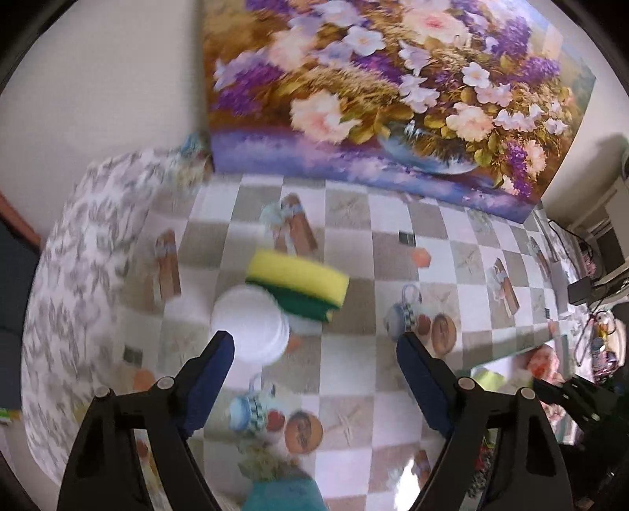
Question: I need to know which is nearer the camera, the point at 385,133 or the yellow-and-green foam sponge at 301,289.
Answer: yellow-and-green foam sponge at 301,289

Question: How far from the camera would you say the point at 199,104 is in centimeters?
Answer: 29.1

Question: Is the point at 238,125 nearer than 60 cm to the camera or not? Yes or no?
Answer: yes

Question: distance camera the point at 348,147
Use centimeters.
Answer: 29.2

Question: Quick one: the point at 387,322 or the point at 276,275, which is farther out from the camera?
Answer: point at 387,322

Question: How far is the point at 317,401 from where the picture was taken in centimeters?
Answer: 22.7

